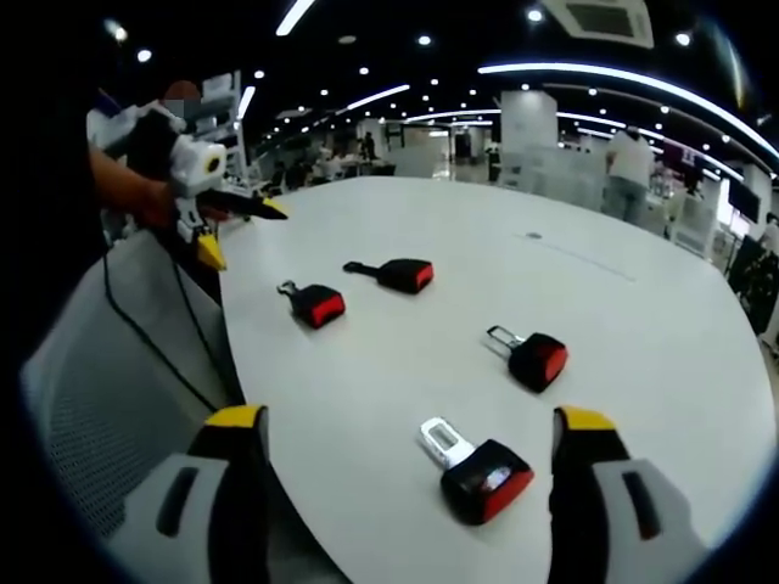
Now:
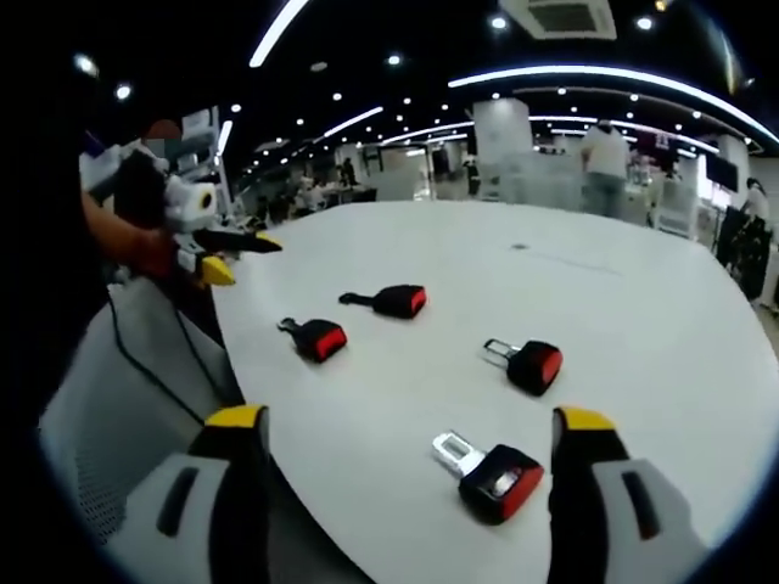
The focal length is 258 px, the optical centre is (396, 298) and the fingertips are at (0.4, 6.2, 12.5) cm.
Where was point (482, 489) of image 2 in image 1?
[465, 486]
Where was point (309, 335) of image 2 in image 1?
[308, 300]
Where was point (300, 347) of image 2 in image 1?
[296, 312]
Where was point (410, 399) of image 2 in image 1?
[404, 378]
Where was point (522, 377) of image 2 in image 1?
[523, 371]
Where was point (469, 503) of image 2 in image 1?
[450, 499]
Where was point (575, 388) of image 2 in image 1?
[577, 388]
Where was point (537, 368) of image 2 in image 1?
[540, 363]
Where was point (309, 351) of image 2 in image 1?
[306, 316]
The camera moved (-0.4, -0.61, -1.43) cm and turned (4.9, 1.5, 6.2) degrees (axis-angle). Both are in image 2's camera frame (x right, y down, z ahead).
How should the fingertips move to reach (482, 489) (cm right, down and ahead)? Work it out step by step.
Match in image 1: (465, 486)
Lens distortion: too large to triangulate
Estimated depth ≈ 12.3 cm
Right of the camera ≈ 5.4 cm
Down from the camera ≈ 12.0 cm
From the fingertips = (right, down, depth) − fingertips = (5.4, 12.0, 12.3) − (0.4, 6.2, 12.5) = (5.0, 5.8, -0.2) cm
Would closing now pinch that exact spot? no
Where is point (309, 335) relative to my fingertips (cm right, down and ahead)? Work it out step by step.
Match in image 1: (308, 300)
Lens distortion: small
Corrected for the turn = (308, 300) rotated by (-4.9, -1.5, -6.2) degrees = (302, 332)
Shift in x = 302 − 309 = -7 px, too small to triangulate
Estimated depth ≈ 30.9 cm
Right of the camera ≈ -10.9 cm
Down from the camera ≈ 4.6 cm
From the fingertips = (right, down, depth) − fingertips = (-10.9, 4.6, 30.9) − (0.4, 6.2, 12.5) = (-11.3, -1.6, 18.4) cm
Would closing now pinch that exact spot? no
